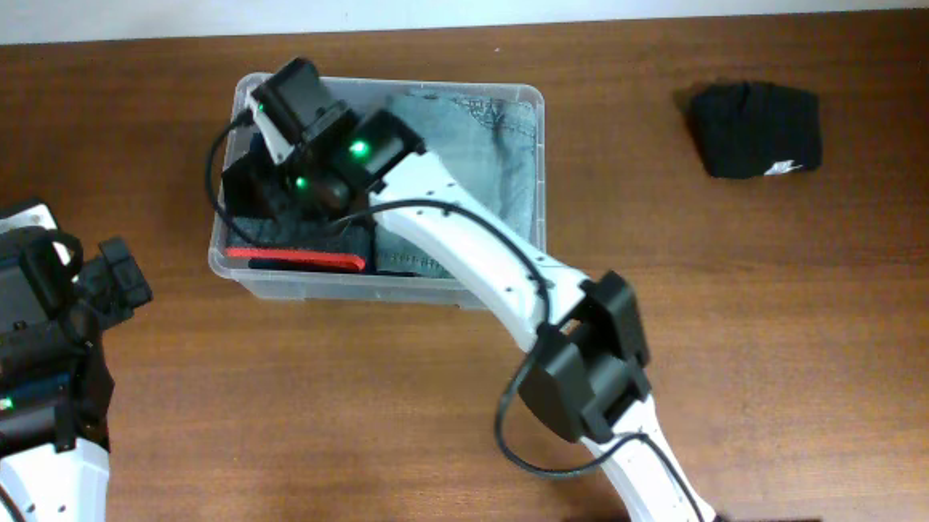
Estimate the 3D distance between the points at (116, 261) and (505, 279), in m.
0.37
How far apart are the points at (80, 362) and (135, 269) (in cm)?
17.5
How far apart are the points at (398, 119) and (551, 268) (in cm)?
17.7
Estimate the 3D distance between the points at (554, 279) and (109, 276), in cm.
39.1
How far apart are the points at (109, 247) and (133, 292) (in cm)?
4.7
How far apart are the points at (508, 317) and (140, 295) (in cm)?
35.7
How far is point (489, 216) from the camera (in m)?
0.56
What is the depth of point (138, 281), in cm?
68.1
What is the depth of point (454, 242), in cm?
54.9
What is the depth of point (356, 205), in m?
0.62
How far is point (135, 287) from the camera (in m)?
0.68
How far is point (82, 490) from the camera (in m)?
0.46
